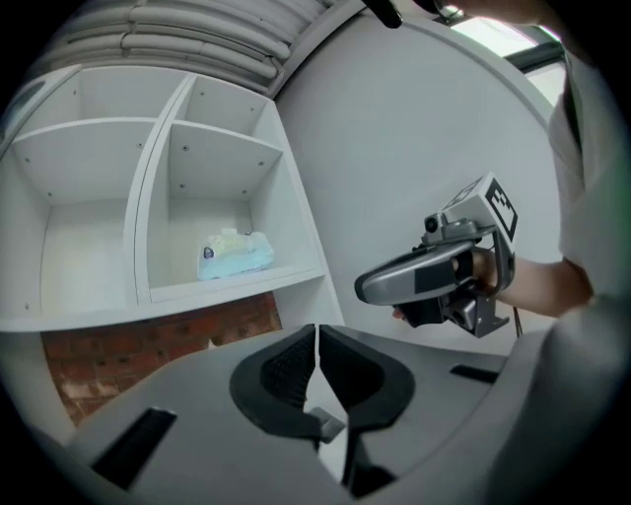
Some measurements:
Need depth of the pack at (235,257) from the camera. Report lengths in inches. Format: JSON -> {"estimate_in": 9}
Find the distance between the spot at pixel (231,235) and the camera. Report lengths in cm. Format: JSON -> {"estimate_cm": 24}
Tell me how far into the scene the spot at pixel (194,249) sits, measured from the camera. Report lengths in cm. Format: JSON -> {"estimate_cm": 35}
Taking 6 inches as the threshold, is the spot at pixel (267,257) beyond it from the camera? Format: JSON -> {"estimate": true}
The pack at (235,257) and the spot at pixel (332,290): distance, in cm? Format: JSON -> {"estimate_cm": 20}
